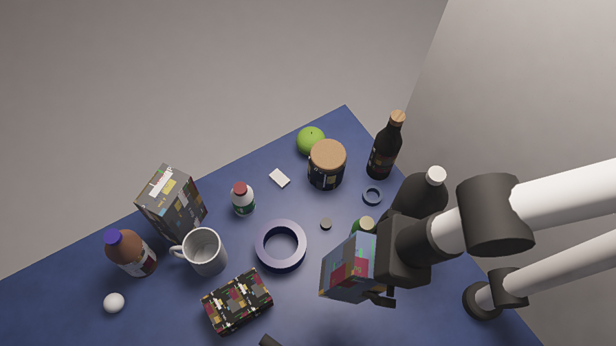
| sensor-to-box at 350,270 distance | 24.3 inches |
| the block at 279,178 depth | 40.3 inches |
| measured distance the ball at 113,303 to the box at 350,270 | 20.7 inches |
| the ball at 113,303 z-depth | 33.7 inches |
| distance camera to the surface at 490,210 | 15.2 inches |
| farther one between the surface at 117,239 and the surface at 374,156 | the surface at 374,156 |
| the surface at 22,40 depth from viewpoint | 86.6 inches |
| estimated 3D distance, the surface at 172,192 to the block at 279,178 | 11.3 inches |
